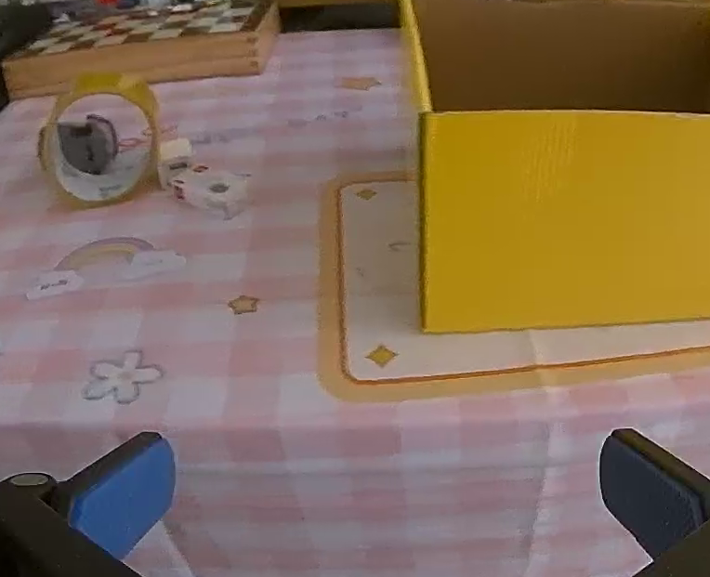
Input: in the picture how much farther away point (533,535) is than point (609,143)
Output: Something like 7.0 centimeters.
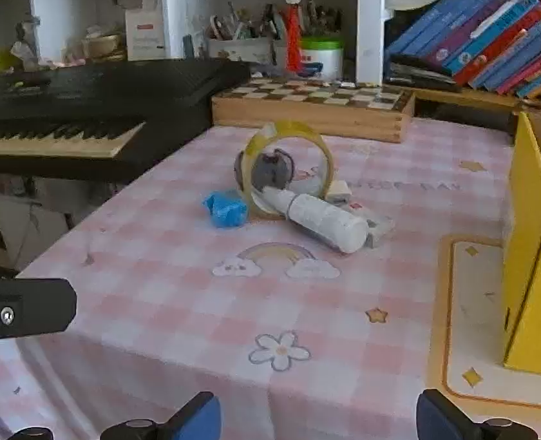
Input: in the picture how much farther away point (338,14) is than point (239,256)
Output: Something like 53.1 centimeters.
